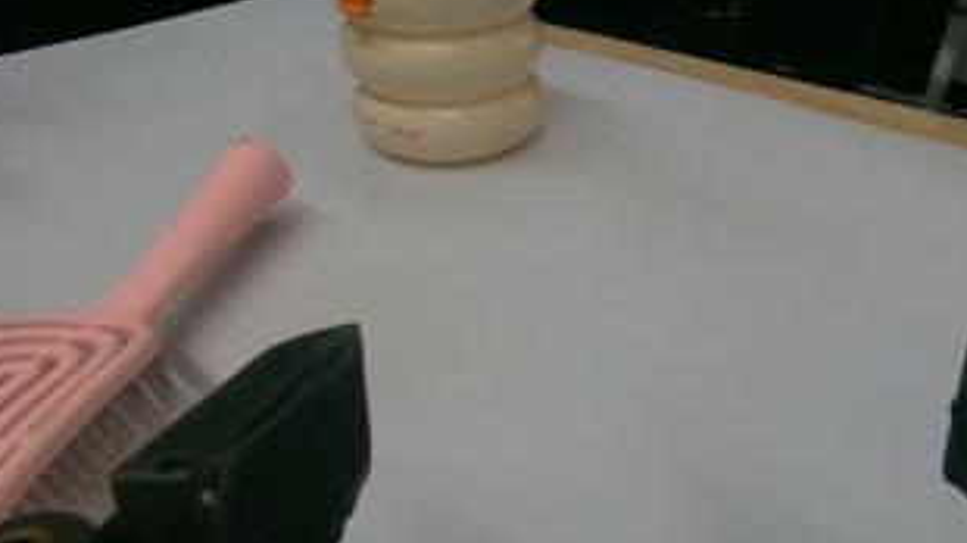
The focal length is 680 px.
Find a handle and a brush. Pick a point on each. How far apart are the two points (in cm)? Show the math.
Handle: at (241, 188), depth: about 27.0 cm
Brush: at (32, 376), depth: about 18.4 cm
Difference across the image: about 7.0 cm
Depth difference = 27.0 - 18.4 = 8.6 cm
Total distance = sqrt(difference across the image^2 + depth difference^2) = sqrt(7.0^2 + 8.6^2) = 11.1 cm
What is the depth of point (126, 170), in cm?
34.7
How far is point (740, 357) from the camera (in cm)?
23.8
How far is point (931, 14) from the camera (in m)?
1.553
